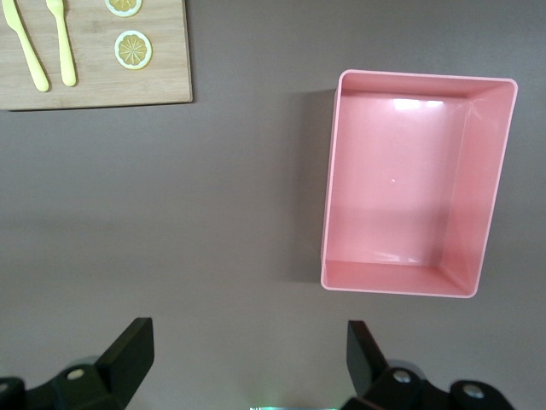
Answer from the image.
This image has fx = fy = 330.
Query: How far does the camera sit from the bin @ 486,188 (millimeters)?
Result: The camera is 485 millimeters from the bin @ 486,188.
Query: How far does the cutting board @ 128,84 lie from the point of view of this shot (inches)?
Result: The depth is 21.2 inches.
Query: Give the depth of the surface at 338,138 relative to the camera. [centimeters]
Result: About 55.0 centimeters from the camera.
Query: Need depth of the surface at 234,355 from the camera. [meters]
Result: Somewhere near 0.646 meters.
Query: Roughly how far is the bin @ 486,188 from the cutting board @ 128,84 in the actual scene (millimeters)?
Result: Somewhere around 583 millimeters.
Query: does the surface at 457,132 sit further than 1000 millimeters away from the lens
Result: no
